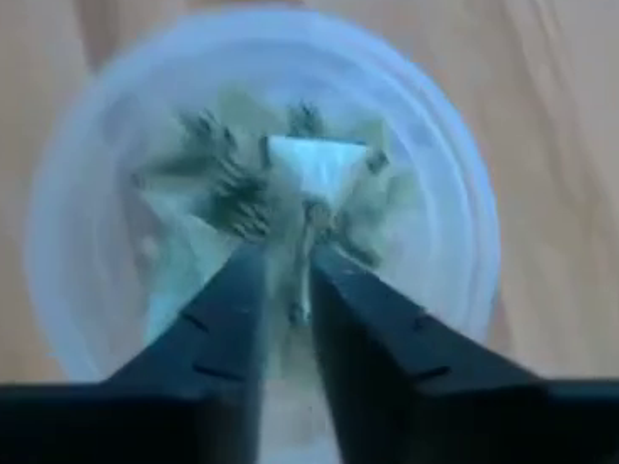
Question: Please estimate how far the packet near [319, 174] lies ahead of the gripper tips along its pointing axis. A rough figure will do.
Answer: 3 centimeters.

